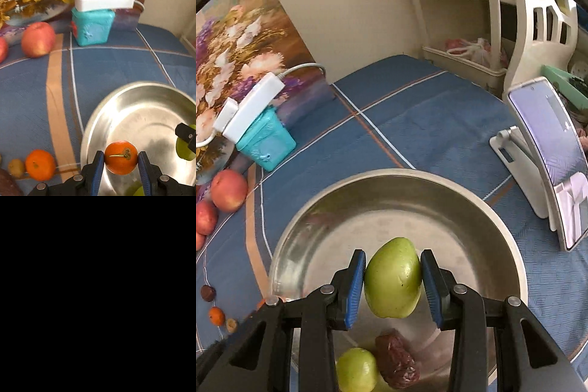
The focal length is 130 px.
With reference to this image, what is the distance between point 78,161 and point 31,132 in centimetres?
7.9

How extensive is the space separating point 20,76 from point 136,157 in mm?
235

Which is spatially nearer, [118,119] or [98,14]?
[118,119]

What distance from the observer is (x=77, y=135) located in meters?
0.161

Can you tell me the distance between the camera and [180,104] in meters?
0.186

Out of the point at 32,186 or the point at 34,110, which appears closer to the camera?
the point at 32,186

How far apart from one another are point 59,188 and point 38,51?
0.759 feet

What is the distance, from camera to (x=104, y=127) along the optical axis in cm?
15.5

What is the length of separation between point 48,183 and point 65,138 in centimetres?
6.7

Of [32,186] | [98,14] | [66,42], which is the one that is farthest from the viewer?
[66,42]

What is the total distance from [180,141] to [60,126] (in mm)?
163

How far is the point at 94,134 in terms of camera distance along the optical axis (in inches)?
5.46

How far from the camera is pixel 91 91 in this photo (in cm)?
19.5

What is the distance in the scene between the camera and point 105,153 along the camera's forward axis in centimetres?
11.4

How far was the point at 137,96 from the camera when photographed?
0.182 m

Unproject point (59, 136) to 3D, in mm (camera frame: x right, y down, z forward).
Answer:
(-53, 50, 158)

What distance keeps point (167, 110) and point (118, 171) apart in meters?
0.144

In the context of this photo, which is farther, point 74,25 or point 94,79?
point 74,25

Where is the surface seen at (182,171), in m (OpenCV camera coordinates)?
(0.133, 0.114, 0.139)

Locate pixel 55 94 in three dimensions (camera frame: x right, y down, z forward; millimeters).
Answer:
(-67, -7, 186)

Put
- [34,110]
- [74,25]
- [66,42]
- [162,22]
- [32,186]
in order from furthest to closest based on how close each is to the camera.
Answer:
[162,22], [66,42], [74,25], [34,110], [32,186]

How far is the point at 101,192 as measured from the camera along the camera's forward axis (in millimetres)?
109

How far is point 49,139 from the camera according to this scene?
0.506 ft
